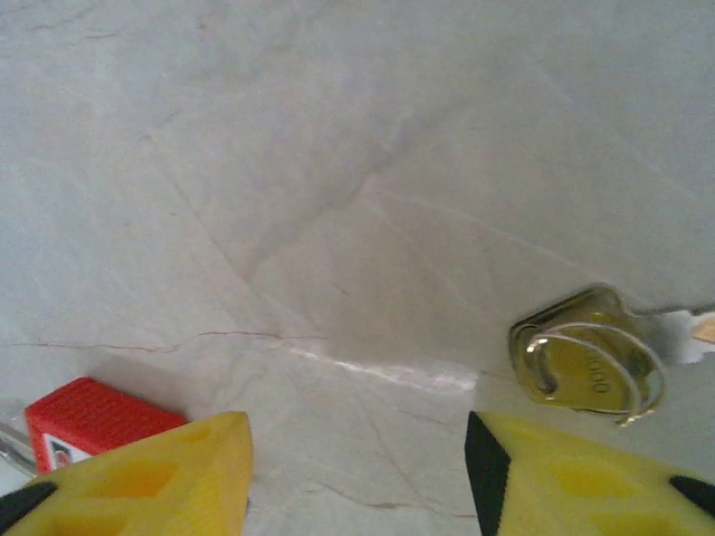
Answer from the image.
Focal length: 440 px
Prompt: Does moving the small silvery key at <592, 356> to where the label at <63, 455> is mean moving it farther from the camera or closer to the camera?
Response: Farther

Prompt: quick check: gripper to the left of the small silvery key at <592, 356>?
Response: Yep

Prompt: Ignoring left and right, is the label at <63, 455> up or down from the small silvery key at <592, 356> in the picture?
Response: Down

Prompt: Quick check: is the hand left or right of the label at <63, 455> in the frame?
Response: Right

